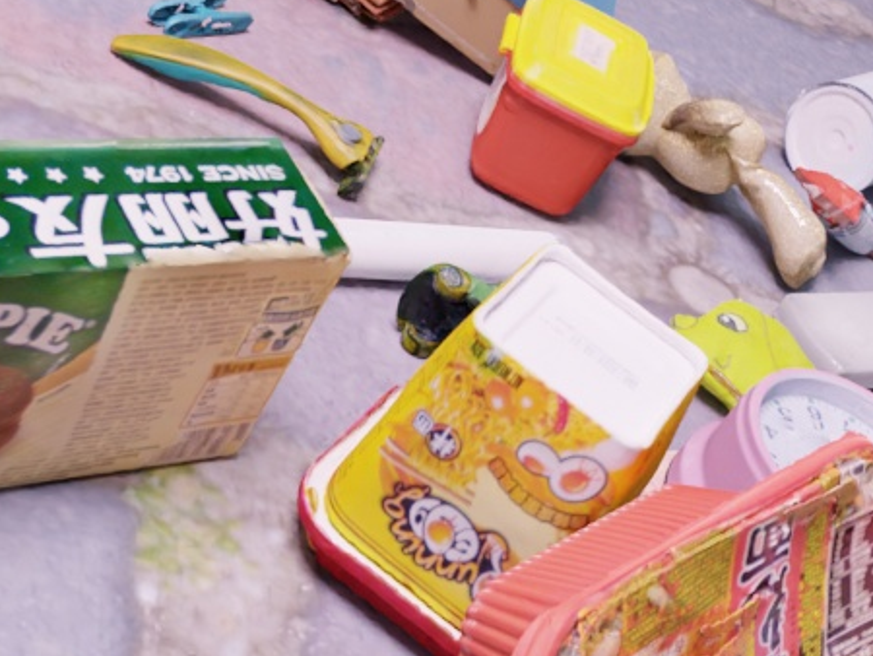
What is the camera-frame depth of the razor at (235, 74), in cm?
82.3
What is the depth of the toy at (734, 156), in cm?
95.3
